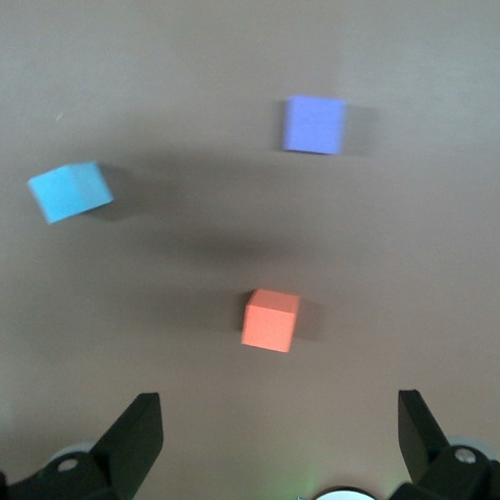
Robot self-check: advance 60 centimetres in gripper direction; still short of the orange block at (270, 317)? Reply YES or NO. NO
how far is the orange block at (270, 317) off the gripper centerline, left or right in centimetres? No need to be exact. 3 left
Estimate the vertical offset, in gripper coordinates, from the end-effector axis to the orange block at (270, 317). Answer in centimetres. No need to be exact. 7 down
